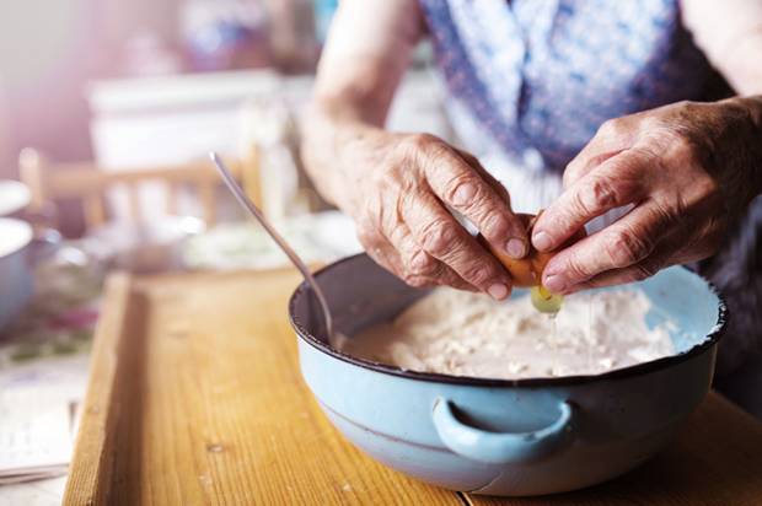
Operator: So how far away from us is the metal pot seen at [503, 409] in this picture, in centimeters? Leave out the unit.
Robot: 70.4
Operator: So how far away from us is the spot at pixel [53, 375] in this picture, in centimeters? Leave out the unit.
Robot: 106.5
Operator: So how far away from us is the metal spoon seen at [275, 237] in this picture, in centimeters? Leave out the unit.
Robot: 86.7
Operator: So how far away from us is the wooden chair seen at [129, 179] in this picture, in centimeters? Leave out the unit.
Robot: 177.6
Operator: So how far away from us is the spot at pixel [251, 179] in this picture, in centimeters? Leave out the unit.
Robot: 178.6
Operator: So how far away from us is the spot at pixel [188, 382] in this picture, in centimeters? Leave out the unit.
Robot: 98.9
